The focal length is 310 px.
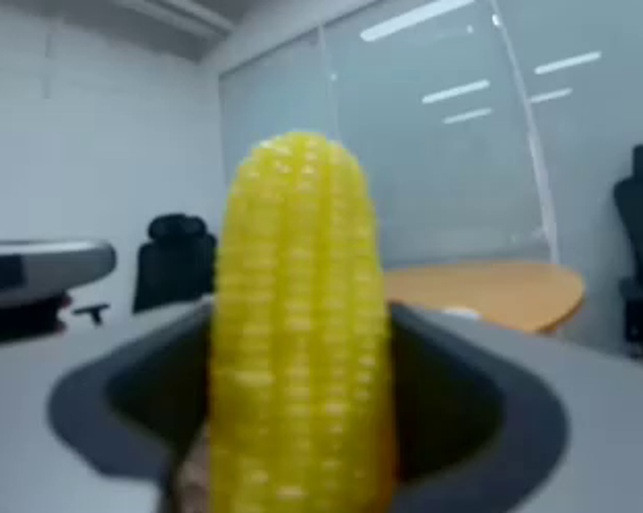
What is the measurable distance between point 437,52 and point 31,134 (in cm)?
256.4

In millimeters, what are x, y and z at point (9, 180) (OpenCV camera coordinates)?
(-1844, -305, 1304)

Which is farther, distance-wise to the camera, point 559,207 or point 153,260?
point 153,260

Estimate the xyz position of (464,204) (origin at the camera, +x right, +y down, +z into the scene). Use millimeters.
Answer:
(769, -244, 1587)

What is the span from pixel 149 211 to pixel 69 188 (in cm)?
59.5

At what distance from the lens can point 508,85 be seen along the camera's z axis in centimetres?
131.3

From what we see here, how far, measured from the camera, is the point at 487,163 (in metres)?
1.476

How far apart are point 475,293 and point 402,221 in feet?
2.576

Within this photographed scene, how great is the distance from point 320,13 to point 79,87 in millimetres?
1851

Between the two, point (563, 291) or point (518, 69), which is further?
point (518, 69)

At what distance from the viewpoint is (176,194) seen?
2255 millimetres

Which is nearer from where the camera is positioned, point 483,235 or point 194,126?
point 483,235

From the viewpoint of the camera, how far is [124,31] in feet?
5.847

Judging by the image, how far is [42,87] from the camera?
1367 mm

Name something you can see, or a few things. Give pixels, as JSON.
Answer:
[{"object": "cob", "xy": [299, 402]}]

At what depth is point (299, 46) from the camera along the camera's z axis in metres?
1.868

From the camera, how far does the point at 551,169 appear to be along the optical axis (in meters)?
1.315

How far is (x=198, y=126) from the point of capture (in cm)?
240.3
